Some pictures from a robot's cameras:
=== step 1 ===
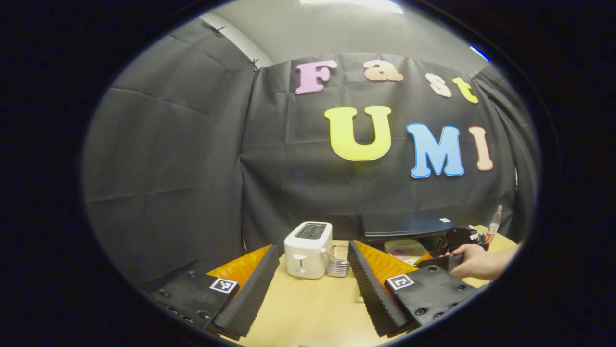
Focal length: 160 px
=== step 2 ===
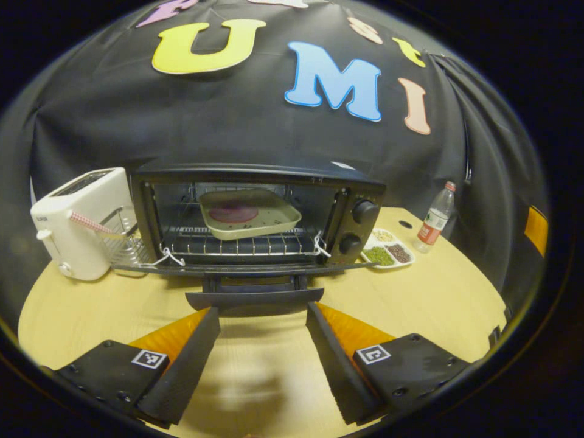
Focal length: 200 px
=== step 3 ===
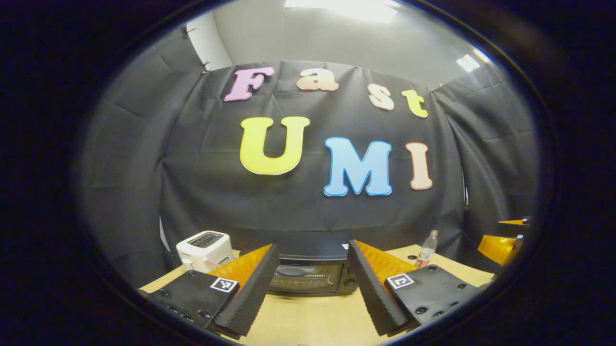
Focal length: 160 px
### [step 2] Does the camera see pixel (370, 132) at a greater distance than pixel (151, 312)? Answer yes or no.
Yes.

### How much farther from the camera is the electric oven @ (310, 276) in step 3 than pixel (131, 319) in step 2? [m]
0.174 m.

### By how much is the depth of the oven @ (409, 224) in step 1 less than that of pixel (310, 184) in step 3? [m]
0.292 m.

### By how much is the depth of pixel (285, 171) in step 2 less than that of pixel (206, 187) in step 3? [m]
0.423 m.

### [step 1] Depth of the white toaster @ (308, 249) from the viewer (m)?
Around 0.399 m.

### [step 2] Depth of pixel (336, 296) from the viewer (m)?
Around 0.311 m.

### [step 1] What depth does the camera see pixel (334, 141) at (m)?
Around 0.745 m.

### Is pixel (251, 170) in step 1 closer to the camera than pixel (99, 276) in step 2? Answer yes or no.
No.

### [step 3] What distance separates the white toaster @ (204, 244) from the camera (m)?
Around 0.383 m.

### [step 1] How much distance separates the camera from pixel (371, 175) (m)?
Around 0.696 m.

